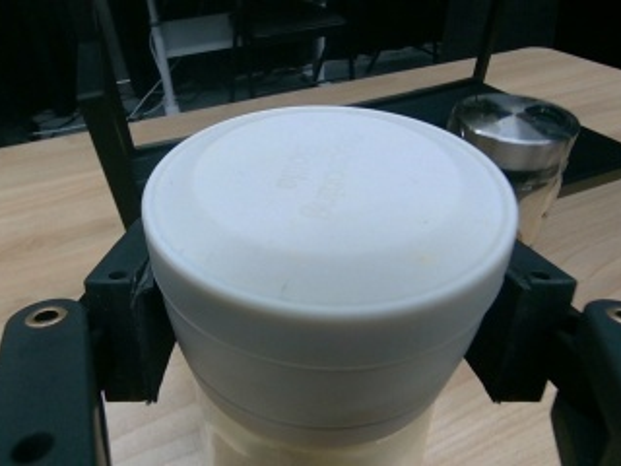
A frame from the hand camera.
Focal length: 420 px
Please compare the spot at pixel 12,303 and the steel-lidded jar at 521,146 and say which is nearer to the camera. the steel-lidded jar at 521,146
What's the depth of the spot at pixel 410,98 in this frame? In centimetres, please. about 45.7 centimetres
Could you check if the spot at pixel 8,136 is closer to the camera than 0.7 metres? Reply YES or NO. NO
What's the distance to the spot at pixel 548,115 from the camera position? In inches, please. about 8.1 inches
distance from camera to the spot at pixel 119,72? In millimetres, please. about 2021 millimetres
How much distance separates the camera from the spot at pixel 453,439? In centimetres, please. about 18.5 centimetres
